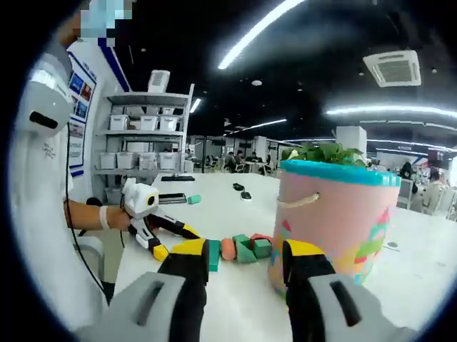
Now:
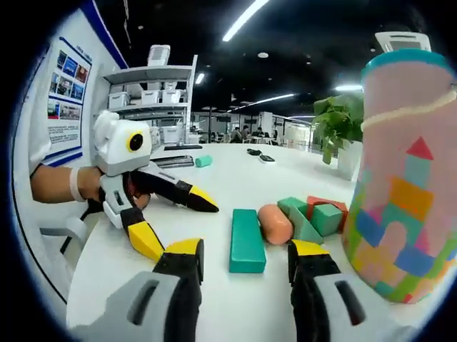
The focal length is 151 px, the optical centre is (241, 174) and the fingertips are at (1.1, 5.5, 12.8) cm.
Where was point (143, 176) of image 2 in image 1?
[154, 217]
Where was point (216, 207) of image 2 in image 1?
[198, 237]
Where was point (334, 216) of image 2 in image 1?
[264, 247]
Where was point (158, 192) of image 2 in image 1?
[163, 226]
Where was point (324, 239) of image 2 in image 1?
[258, 260]
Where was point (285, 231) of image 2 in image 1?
[231, 254]
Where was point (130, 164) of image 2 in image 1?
[148, 212]
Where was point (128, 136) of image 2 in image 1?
[147, 197]
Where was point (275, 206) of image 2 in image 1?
[230, 240]
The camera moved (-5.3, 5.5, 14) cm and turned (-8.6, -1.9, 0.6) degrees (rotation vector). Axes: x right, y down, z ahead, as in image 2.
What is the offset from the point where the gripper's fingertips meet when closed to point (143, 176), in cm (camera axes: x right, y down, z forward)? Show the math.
Same point in image 1: (154, 217)
Lens distortion: too large to triangulate
Depth by eye ~ 18.2 cm
Right of the camera ~ -14.0 cm
Down from the camera ~ 0.3 cm
From the fingertips = (right, down, depth) - fingertips = (-14.0, 0.3, 18.2) - (1.1, 5.5, 12.8) = (-15.1, -5.2, 5.4) cm
Between the fingers? no
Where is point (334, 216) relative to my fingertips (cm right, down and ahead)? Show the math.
Same point in image 1: (264, 247)
Lens distortion: too large to triangulate
Depth by eye ~ 14.6 cm
Right of the camera ~ 10.9 cm
Down from the camera ~ 4.9 cm
From the fingertips = (right, down, depth) - fingertips = (10.9, 4.9, 14.6) - (1.1, 5.5, 12.8) = (9.8, -0.6, 1.8) cm
Between the fingers? no
